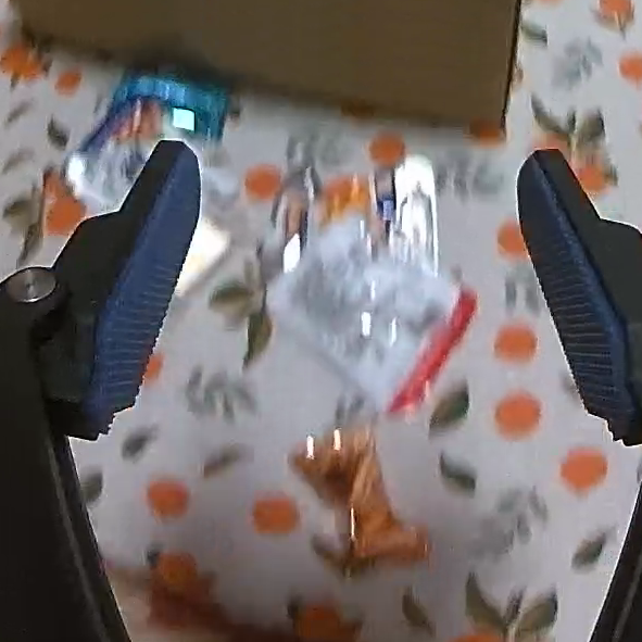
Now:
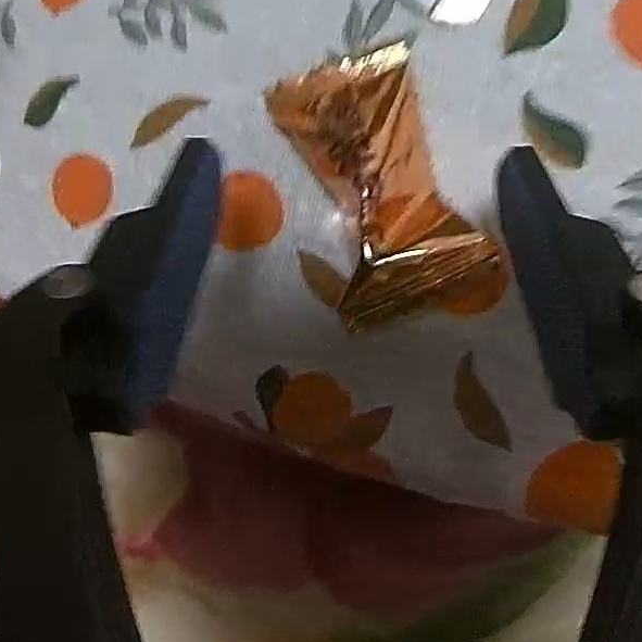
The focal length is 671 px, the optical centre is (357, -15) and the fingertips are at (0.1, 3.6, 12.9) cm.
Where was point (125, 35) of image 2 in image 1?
[191, 406]
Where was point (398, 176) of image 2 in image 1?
[369, 500]
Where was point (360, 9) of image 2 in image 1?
[343, 404]
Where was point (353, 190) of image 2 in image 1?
[343, 506]
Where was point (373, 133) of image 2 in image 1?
[354, 476]
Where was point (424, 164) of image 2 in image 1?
[383, 494]
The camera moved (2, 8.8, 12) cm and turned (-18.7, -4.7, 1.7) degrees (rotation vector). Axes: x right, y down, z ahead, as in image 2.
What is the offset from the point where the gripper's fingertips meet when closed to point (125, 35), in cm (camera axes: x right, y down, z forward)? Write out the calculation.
Same point in image 1: (191, 406)
Lens distortion: too large to triangulate
Estimated depth ≈ 18.8 cm
Right of the camera ≈ -6.8 cm
Down from the camera ≈ 1.5 cm
From the fingertips = (right, down, depth) - fingertips = (-6.8, 1.5, 18.8) - (0.1, 3.6, 12.9) = (-6.9, -2.1, 5.9) cm
Between the fingers? no
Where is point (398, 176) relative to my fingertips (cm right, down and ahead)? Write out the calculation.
Same point in image 1: (369, 500)
Lens distortion: too large to triangulate
Estimated depth ≈ 14.6 cm
Right of the camera = (x - centre x) * depth / focal length = (398 - 357) * 14.6 / 671 = 0.9 cm
Down from the camera = (y - centre y) * depth / focal length = (176 - (-15)) * 14.6 / 671 = 4.2 cm
From the fingertips = (right, down, depth) - fingertips = (0.9, 4.2, 14.6) - (0.1, 3.6, 12.9) = (0.8, 0.6, 1.7) cm
Between the fingers? maybe
